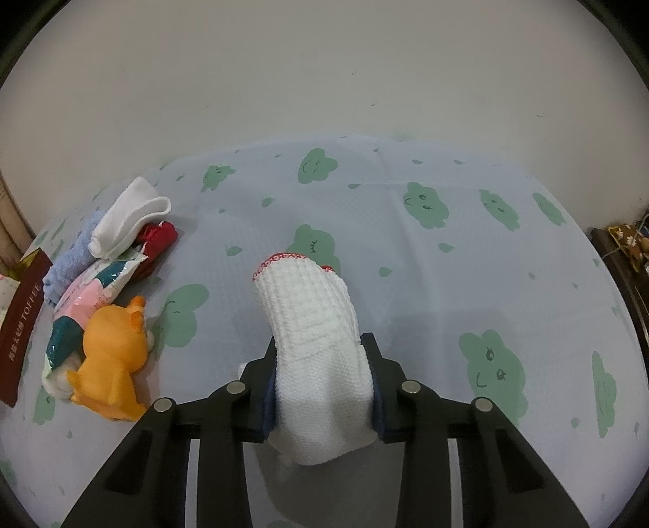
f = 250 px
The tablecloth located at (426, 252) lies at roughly 15.9 cm from the camera.
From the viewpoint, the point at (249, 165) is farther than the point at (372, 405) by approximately 17.8 cm.
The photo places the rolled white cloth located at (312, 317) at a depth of 9.5 cm.
